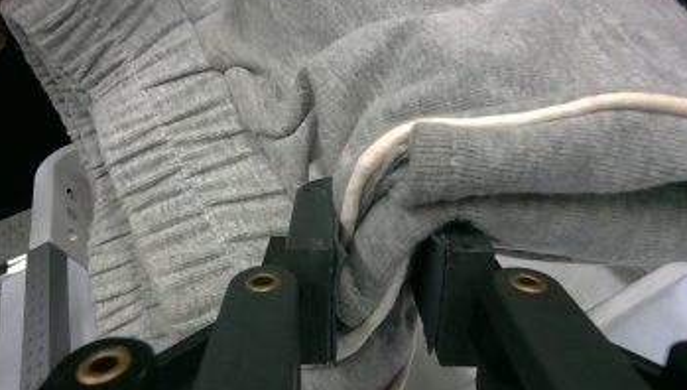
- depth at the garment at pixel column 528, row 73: 7.7 centimeters.
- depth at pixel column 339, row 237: 8.6 centimeters.
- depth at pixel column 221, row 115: 12.7 centimeters.
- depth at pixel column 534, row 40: 7.9 centimeters.
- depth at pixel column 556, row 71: 7.6 centimeters.
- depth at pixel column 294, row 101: 10.9 centimeters.
